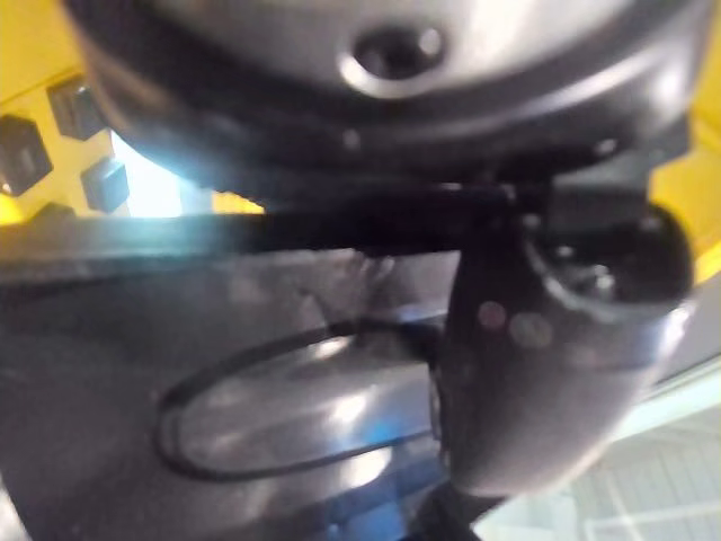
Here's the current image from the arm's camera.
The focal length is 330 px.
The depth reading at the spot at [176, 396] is 7.6 centimeters.
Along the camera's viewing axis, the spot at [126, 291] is 6.3 centimeters out.
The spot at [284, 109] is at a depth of 4.6 centimeters.
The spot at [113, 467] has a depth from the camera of 7.7 centimeters.
